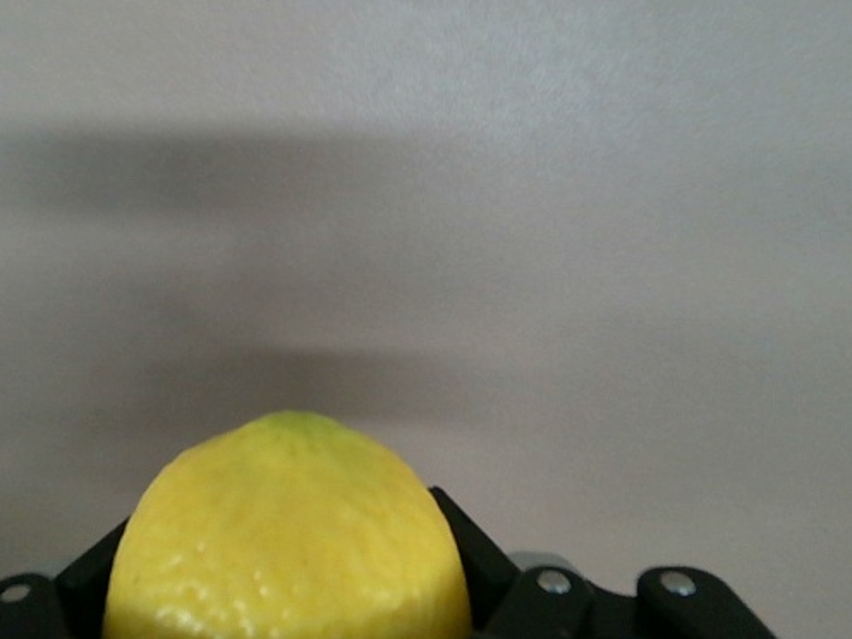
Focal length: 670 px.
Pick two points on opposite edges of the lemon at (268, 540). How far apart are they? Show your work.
Actual size ≈ 5.6 cm
Opposite edges: (122, 540), (452, 540)
Size in pixels = 452 - 122 = 330 px
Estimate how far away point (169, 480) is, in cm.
11.4
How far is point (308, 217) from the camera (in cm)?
24.3
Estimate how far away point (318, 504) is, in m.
0.105
